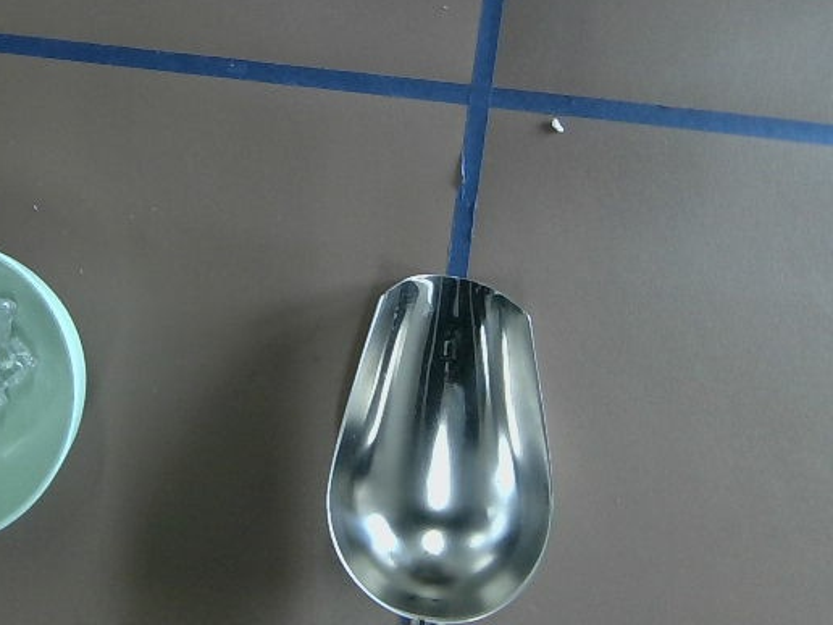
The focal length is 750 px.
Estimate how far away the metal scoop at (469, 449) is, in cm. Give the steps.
Actual size ~ 9.6 cm
Endpoints: (336, 449), (548, 449)
Size in the image = 548 - 336 = 212 px
Distance = focal length * actual size / size in the image = 750 * 9.6 / 212 = 34.0 cm
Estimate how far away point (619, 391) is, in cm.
35.8
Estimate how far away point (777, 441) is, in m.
0.353
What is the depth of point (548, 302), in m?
0.361
